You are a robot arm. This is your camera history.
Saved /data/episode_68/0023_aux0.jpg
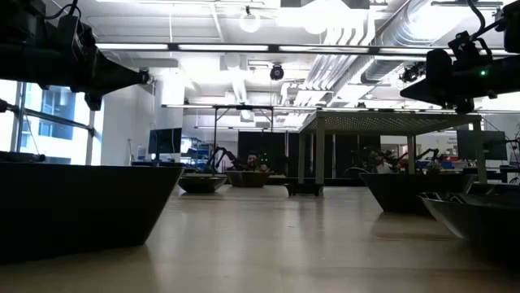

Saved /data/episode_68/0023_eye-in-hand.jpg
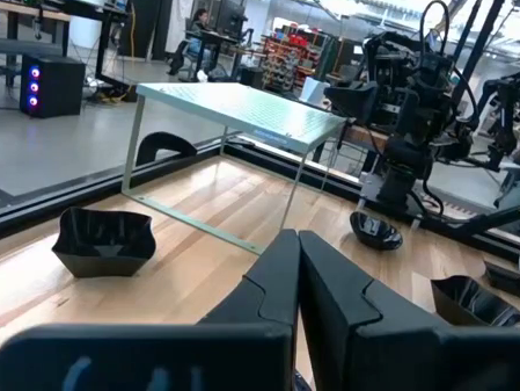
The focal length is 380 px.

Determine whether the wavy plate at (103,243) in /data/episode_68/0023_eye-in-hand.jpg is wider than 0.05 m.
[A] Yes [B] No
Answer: [A] Yes
